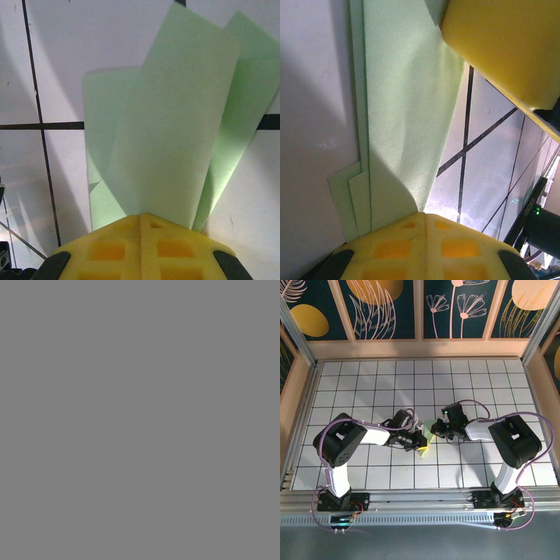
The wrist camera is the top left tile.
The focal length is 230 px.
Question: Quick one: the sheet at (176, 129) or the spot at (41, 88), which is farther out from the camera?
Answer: The spot at (41, 88).

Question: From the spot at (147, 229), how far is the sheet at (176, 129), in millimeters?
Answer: ~35 mm.

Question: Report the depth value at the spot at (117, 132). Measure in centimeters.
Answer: ~9.4 cm.

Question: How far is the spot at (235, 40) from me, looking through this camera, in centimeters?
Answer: ~6.0 cm.

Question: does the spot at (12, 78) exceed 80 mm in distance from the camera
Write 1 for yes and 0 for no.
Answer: 1

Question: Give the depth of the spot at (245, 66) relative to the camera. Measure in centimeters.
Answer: ~6.1 cm.

